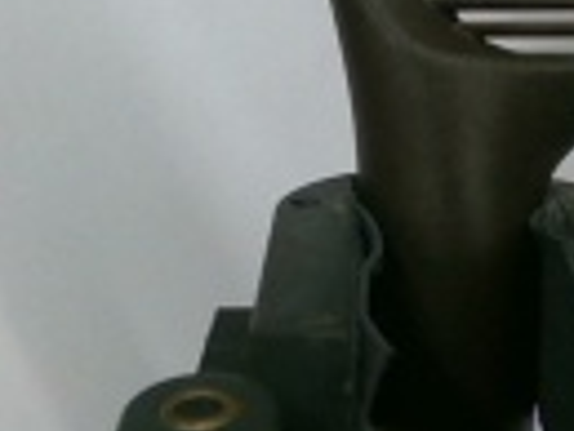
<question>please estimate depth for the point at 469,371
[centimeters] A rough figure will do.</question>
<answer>9 cm</answer>
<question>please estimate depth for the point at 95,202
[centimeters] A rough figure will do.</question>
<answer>21 cm</answer>
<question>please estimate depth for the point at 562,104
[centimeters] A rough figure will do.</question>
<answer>9 cm</answer>
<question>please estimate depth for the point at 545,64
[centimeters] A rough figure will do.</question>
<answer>9 cm</answer>
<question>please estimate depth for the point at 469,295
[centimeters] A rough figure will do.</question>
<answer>9 cm</answer>
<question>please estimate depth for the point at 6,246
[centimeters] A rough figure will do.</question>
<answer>20 cm</answer>
